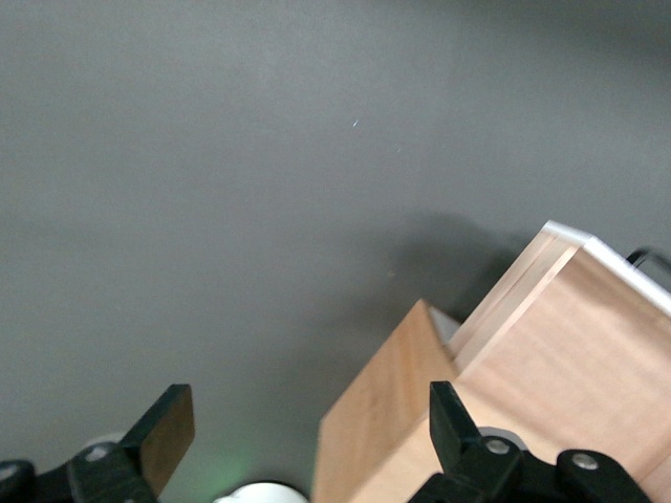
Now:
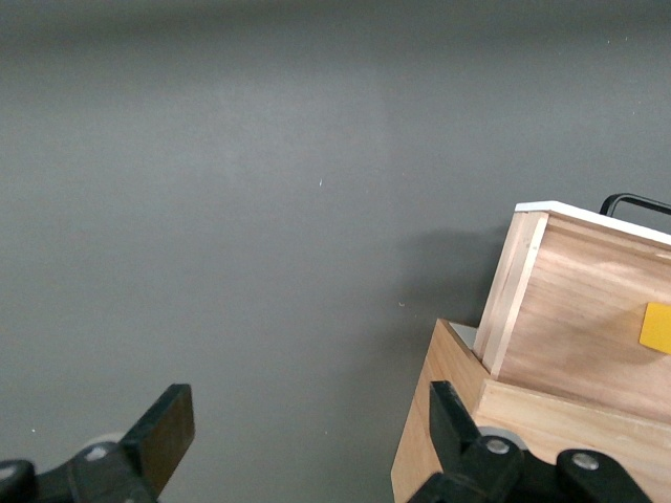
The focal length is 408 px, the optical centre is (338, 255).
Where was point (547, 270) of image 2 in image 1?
[551, 298]
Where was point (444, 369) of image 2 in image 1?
[411, 350]
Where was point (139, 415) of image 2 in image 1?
[95, 293]
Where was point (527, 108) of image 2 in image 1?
[594, 122]
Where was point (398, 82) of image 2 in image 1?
[477, 43]
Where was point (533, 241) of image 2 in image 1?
[551, 268]
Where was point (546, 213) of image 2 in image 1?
[577, 247]
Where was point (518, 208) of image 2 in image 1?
[546, 227]
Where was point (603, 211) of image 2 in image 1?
[630, 259]
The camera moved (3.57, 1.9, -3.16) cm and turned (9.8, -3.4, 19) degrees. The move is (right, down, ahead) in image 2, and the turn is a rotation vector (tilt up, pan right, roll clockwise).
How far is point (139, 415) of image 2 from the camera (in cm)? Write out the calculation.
Same point in image 1: (95, 293)
Lens distortion: small
Without the rotation = (95, 293) rotated by (-9.8, 3.4, -19) degrees = (153, 437)
Parallax in y = 437 - 415 = 22 px
Pixels from centre = 437 - 255 = 182 px
Depth = (focal length * move down - pixels from centre * move ahead) / parallax = (408 * 1.9 - 182 * (-3.16)) / 22 = (775.2 - (-575.12)) / 22 = 1350.32 / 22 = 61.4 cm
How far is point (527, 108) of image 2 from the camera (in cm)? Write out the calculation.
Same point in image 1: (594, 122)
Lens distortion: small
Without the rotation = (594, 122) rotated by (-9.8, 3.4, -19) degrees = (567, 114)
Parallax in x = 567 - 527 = 40 px
Pixels from centre = 567 - 338 = 229 px
Depth = (focal length * move right - pixels from centre * move ahead) / parallax = (408 * 3.57 - 229 * (-3.16)) / 40 = (1456.56 - (-723.64)) / 40 = 2180.2 / 40 = 54.5 cm
